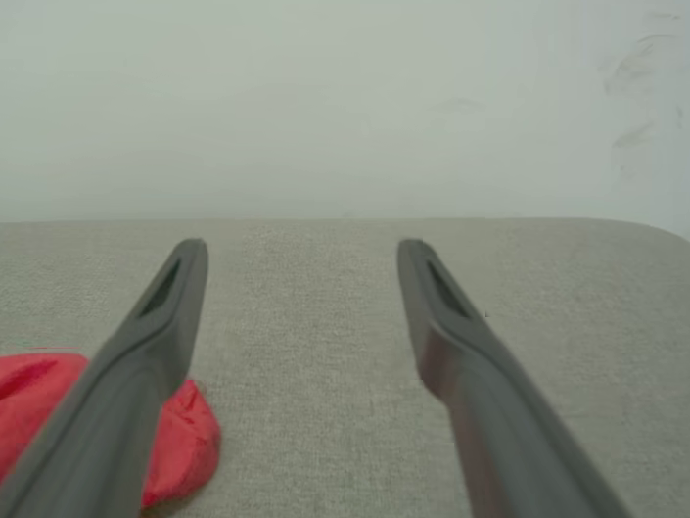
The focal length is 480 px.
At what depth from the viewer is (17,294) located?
0.356 meters

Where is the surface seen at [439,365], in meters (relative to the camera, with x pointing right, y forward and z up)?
(0.016, 0.086, -0.018)

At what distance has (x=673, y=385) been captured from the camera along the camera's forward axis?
1.001 ft

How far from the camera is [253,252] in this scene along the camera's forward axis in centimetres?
41.4

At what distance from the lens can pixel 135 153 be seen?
0.614 m

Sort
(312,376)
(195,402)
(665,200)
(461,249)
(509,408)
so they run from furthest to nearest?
(665,200) > (461,249) > (312,376) > (195,402) > (509,408)

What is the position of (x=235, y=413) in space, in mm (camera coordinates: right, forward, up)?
(-62, 270, -87)

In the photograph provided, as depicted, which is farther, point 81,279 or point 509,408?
point 81,279

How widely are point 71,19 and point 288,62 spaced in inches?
10.48

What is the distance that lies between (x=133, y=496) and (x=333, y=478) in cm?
19.2

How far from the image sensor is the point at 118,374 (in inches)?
2.81

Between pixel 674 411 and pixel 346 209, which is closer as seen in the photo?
pixel 674 411

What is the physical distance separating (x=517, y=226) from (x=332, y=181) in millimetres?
256

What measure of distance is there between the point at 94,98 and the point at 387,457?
0.561 m

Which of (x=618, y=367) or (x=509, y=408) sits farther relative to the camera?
(x=618, y=367)

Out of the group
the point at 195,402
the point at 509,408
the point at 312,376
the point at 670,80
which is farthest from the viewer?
the point at 670,80

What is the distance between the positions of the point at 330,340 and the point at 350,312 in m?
0.031

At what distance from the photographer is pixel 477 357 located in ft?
0.262

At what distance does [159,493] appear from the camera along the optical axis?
209mm

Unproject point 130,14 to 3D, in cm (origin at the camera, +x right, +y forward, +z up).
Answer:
(-25.2, 51.9, 28.9)

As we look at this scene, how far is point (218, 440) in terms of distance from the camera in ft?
0.823

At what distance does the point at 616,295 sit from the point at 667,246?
0.130 m

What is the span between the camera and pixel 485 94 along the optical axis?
1.908 feet
